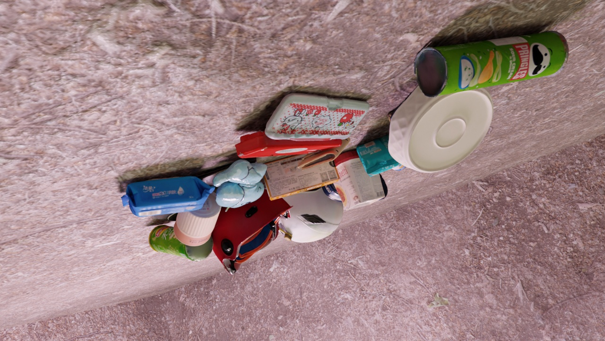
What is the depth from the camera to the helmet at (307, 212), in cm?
133.3
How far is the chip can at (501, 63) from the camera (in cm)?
64.2
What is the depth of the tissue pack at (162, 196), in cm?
78.3
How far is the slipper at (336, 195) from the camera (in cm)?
122.5
